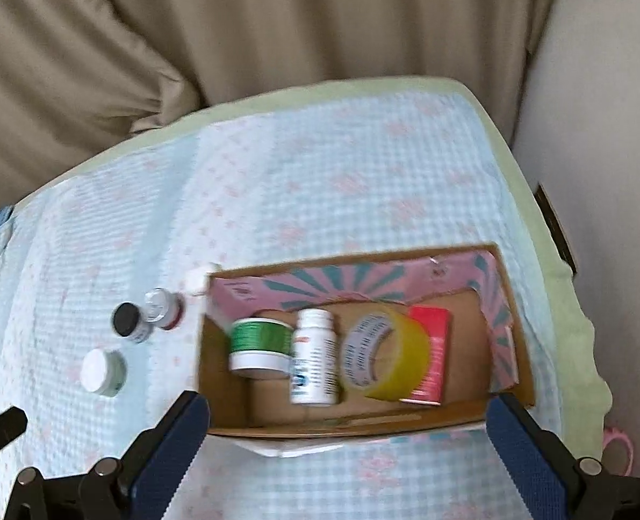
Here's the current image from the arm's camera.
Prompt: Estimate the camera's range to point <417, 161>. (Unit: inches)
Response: Roughly 19.9 inches.

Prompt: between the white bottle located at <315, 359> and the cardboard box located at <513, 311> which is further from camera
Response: The white bottle.

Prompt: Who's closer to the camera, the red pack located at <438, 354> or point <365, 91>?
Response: The red pack located at <438, 354>.

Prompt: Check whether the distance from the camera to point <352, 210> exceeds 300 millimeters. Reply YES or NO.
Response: YES.

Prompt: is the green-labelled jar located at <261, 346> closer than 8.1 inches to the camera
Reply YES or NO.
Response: NO.

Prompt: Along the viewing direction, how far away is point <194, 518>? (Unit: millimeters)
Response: Roughly 303 millimeters.

